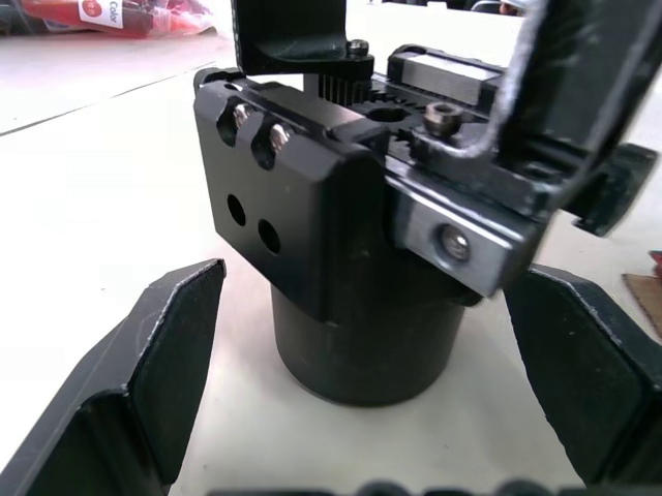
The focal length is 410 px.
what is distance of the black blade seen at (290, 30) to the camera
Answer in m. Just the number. 0.078
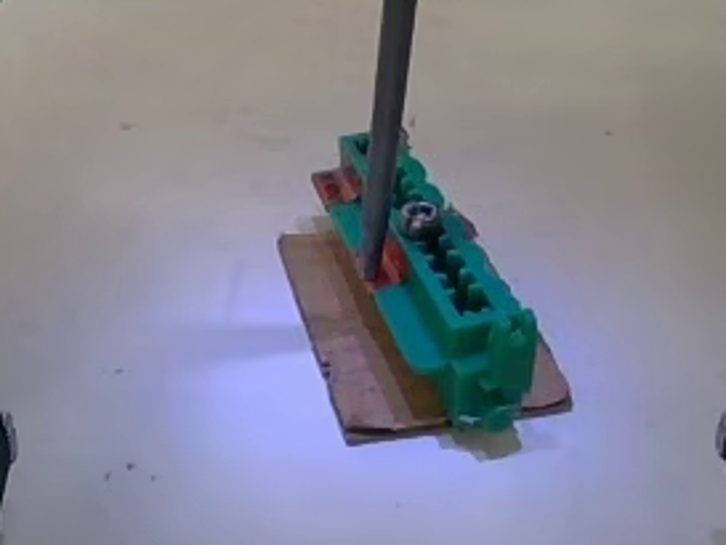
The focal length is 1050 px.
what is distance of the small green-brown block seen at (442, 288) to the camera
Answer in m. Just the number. 0.126
